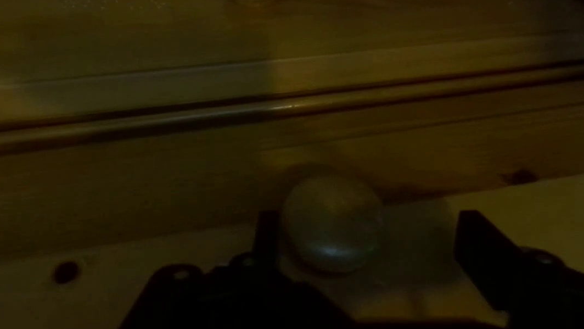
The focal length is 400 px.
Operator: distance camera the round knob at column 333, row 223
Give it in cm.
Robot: 16.3
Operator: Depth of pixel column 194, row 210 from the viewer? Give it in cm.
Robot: 18.9
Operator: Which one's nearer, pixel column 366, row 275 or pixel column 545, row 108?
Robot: pixel column 366, row 275
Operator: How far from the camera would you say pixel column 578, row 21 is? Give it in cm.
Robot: 32.4
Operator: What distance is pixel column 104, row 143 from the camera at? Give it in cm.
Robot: 21.1
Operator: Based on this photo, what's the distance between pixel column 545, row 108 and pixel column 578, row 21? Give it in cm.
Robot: 13.2
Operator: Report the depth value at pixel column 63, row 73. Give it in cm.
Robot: 24.3
